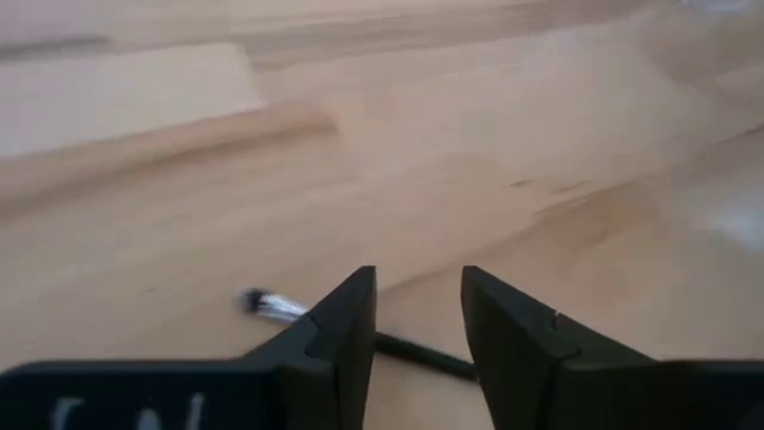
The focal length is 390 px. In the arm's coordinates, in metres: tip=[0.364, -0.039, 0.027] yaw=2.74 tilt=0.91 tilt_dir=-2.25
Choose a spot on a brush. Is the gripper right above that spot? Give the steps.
Brush: at (411, 351)
Where the gripper would land: (382, 316)
Offset right in the image: about 0.010 m
Offset up in the image: about -0.012 m
Image right, in the arm's axes = (cos(yaw), sin(yaw)) = (cos(2.74), sin(2.74)) = (-0.920, 0.391)
Image up, in the arm's axes = (-sin(yaw), cos(yaw)) = (-0.391, -0.920)
Move = offset right * image right + offset up * image up = 0.010 * (-0.920, 0.391) + (-0.012) * (-0.391, -0.920) = (-0.005, 0.015) m
Target = tip + move = (0.364, -0.039) + (-0.005, 0.015) = (0.359, -0.024) m
Length of the move = sqrt((-0.005)^2 + 0.015^2) = 0.016 m
Lined up (within 0.02 m)? 0.016 < 0.02, so yes
